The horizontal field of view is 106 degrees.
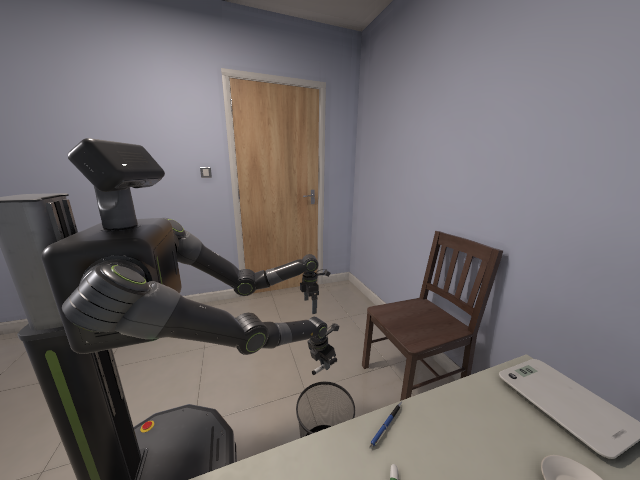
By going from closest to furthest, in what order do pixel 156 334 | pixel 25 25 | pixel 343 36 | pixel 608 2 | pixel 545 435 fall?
1. pixel 156 334
2. pixel 545 435
3. pixel 608 2
4. pixel 25 25
5. pixel 343 36

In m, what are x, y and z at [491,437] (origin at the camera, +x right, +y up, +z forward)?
(0.366, -0.421, 0.518)

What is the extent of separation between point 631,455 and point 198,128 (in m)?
2.609

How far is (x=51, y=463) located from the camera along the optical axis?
1.099 m

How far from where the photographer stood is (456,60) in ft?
4.514

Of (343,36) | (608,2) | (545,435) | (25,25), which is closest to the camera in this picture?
(545,435)

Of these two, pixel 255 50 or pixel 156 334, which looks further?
pixel 255 50

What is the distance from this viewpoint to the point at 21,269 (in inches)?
20.98

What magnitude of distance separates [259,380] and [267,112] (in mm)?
2114

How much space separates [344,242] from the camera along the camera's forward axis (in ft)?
9.146

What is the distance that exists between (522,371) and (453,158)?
1.179m

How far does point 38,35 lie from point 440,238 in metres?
2.894

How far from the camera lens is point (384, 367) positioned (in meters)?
1.651

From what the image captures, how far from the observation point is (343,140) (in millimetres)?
2457

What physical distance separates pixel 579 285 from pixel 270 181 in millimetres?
2158

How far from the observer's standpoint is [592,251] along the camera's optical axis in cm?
92.1

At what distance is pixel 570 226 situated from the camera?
974 mm

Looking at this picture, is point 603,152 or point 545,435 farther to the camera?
point 603,152

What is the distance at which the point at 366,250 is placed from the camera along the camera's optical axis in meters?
2.503

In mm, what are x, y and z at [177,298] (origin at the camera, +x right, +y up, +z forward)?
(-305, -125, 520)

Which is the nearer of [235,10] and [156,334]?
[156,334]

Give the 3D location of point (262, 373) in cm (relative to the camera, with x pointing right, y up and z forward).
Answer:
(-37.7, -87.5, 159.1)

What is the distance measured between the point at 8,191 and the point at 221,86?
5.559 ft
